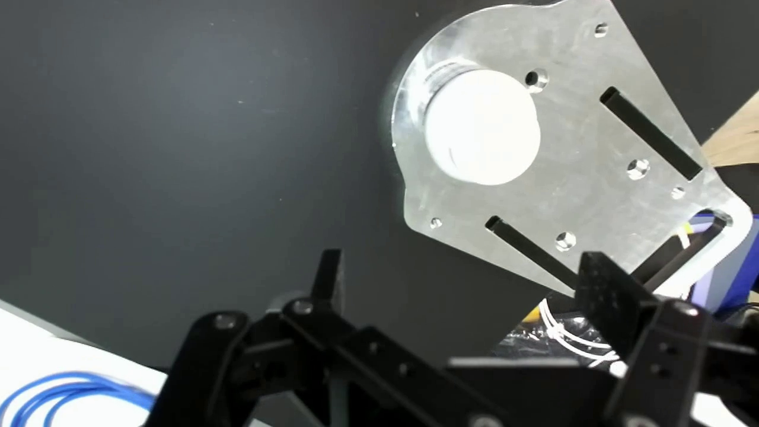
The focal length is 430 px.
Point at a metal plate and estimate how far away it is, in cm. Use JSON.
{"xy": [576, 194], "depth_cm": 31.3}
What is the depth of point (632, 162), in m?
0.30
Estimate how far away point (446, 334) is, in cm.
38.6
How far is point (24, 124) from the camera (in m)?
0.30
